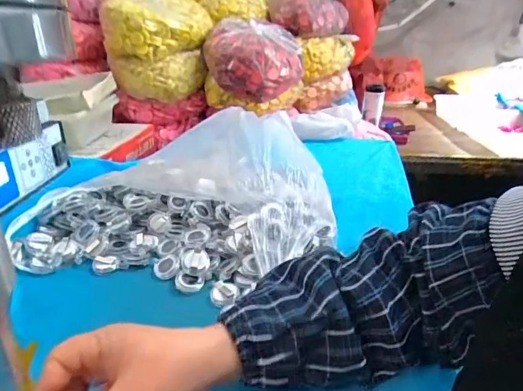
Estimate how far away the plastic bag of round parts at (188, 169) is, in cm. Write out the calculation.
Edges: (20, 271), (306, 146)
Real span ≈ 44.5 cm
Span in pixels = √((306 − 20)² + (271 − 146)²) = 312 px
Focal length ≈ 390 px
Depth = focal length × real span / span in pixels = 390 × 44.5 / 312 = 55.6 cm
